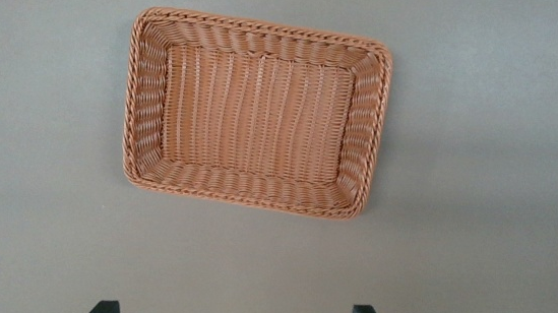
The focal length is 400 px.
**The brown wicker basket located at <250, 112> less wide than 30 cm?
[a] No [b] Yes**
b

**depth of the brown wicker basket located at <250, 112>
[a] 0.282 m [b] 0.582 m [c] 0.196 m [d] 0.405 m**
b

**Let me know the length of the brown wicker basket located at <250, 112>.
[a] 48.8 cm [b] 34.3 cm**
b

